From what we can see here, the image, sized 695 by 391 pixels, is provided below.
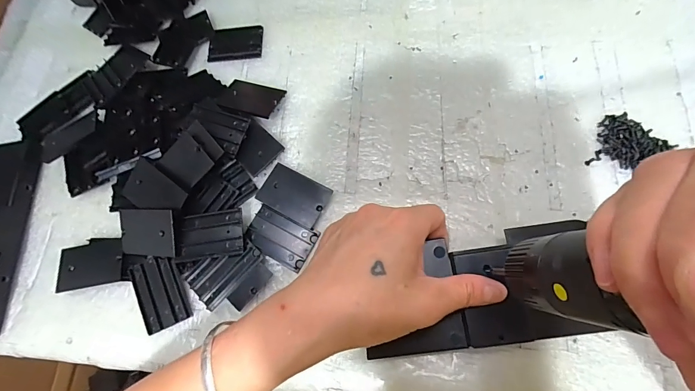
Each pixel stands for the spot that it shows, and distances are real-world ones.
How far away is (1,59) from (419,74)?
0.440 metres

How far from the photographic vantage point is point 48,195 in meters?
0.312

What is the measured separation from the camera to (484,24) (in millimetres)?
316

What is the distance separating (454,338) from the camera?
0.737ft

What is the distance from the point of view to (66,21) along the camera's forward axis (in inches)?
14.82

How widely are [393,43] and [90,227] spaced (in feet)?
1.037

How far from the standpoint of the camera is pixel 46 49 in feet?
1.203

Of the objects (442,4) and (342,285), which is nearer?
(342,285)

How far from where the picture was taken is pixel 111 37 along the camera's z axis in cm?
35.9

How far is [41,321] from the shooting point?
10.91 inches

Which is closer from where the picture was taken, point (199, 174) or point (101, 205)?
point (199, 174)

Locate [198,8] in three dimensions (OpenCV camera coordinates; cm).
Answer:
(-15.4, -19.4, 35.9)

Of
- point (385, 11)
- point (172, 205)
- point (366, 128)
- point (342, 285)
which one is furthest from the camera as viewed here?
point (385, 11)

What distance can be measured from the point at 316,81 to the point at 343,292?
0.209m

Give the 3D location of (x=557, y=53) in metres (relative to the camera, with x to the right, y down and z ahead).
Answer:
(0.180, -0.122, 0.298)

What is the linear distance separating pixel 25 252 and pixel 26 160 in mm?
83

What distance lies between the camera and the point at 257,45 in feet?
1.111

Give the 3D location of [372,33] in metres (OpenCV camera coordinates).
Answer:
(0.023, -0.154, 0.329)

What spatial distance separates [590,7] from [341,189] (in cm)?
27.4

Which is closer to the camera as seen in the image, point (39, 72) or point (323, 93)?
point (323, 93)

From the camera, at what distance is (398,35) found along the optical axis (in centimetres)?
32.4

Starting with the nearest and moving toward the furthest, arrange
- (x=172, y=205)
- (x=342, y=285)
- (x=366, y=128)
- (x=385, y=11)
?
(x=342, y=285), (x=172, y=205), (x=366, y=128), (x=385, y=11)

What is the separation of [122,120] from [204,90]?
7.4 cm
